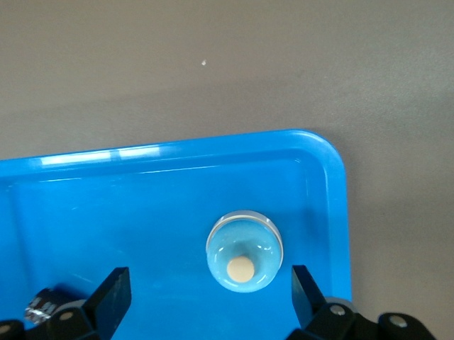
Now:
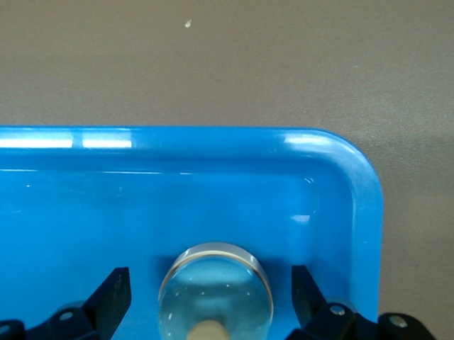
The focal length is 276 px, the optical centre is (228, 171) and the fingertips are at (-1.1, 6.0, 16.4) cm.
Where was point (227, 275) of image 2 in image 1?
[249, 229]
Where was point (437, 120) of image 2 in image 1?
[388, 108]
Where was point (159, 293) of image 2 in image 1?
[207, 246]
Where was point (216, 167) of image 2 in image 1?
[232, 160]
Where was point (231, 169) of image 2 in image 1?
[244, 160]
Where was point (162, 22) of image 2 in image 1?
[185, 63]
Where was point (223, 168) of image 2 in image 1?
[237, 160]
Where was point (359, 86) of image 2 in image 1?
[329, 90]
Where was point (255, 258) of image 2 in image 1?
[266, 217]
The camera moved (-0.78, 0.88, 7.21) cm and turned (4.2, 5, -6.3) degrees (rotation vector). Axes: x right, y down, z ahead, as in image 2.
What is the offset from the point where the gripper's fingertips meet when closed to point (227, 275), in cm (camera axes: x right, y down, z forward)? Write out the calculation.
Match in image 1: (249, 229)
Lens distortion: small
Without the rotation = (249, 229) rotated by (-4.2, -5, 6.3) degrees = (217, 251)
Shift in y = 251 − 275 = -24 px
Pixels from centre = 251 − 171 = 80 px
Depth = (focal length × move down − pixels from centre × move ahead) ÷ shift = (276 × 0.88 − 80 × 7.21) ÷ (-24) = (242.88 − 576.8) ÷ (-24) = -333.92 ÷ (-24) = 13.9 cm
Right of the camera = (x − centre x) × depth ÷ focal length = (227 − 228) × 13.9 ÷ 276 = -0.1 cm
Down from the camera = (y − centre y) × depth ÷ focal length = (275 − 171) × 13.9 ÷ 276 = 5.2 cm
From the fingertips = (right, down, depth) − fingertips = (-0.1, 5.2, 13.9) − (-1.1, 6.0, 16.4) = (1.0, -0.8, -2.5) cm
Between the fingers? yes
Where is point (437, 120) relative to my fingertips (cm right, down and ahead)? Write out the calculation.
Match in image 1: (388, 108)
Lens distortion: small
Without the rotation = (388, 108) rotated by (-4.2, -5, 6.3) degrees = (360, 147)
Shift in x = 360 − 437 = -77 px
Pixels from centre = 360 − 228 = 132 px
Depth = (focal length × move right − pixels from centre × move ahead) ÷ shift = (276 × (-0.78) − 132 × 7.21) ÷ (-77) = (-215.28 − 951.72) ÷ (-77) = -1167 ÷ (-77) = 15.2 cm
Right of the camera ≈ 11.7 cm
Down from the camera ≈ -2.8 cm
From the fingertips = (right, down, depth) − fingertips = (11.7, -2.8, 15.2) − (-1.1, 6.0, 16.4) = (12.8, -8.8, -1.2) cm
Between the fingers? no
